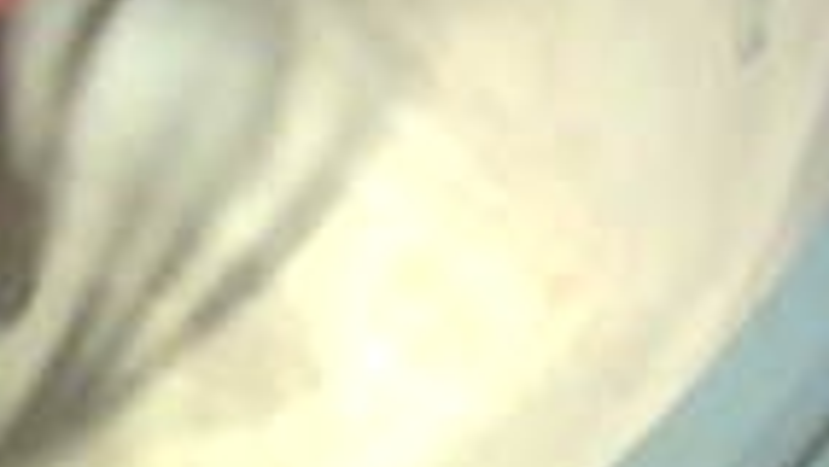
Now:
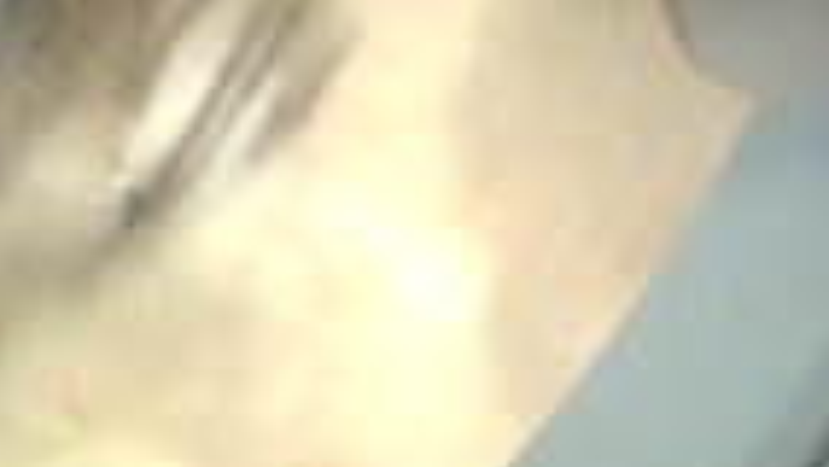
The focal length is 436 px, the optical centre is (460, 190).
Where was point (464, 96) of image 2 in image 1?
out of view
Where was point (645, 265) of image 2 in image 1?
[806, 232]
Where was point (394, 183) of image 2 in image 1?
[807, 105]
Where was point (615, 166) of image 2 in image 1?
out of view
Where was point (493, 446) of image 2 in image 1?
[687, 377]
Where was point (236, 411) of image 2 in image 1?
[653, 300]
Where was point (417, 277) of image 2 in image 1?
[775, 190]
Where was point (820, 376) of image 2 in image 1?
[819, 378]
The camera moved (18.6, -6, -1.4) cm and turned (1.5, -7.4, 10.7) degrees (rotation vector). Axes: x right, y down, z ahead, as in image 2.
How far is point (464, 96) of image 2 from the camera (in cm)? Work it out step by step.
In image 1: out of view, so can't triangulate
Depth ~ 15.6 cm
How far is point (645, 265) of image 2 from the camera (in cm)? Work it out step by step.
In image 1: (806, 232)
Lens distortion: too large to triangulate
Depth ~ 25.7 cm
